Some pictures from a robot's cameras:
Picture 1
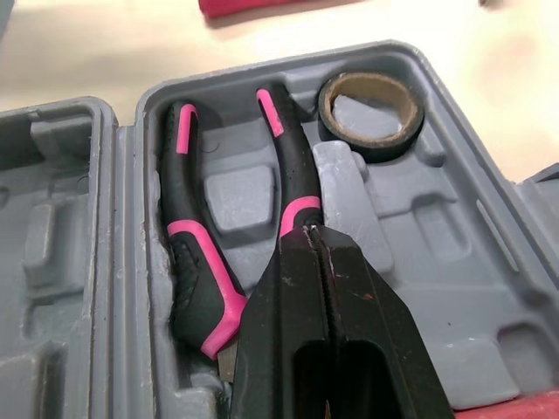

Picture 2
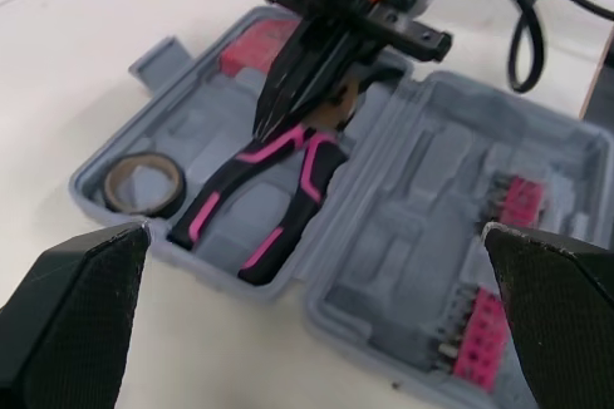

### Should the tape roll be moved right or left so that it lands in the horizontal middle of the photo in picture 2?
Right.

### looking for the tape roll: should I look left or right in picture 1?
Right.

